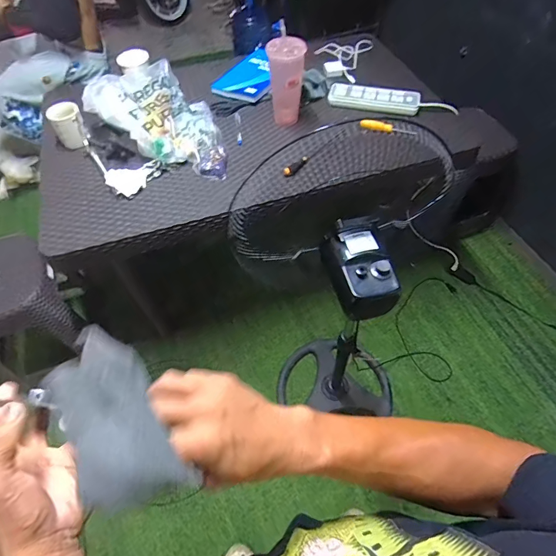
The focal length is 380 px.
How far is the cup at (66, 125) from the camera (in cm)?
104.2
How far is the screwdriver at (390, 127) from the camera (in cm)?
118.0
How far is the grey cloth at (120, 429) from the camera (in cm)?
28.2
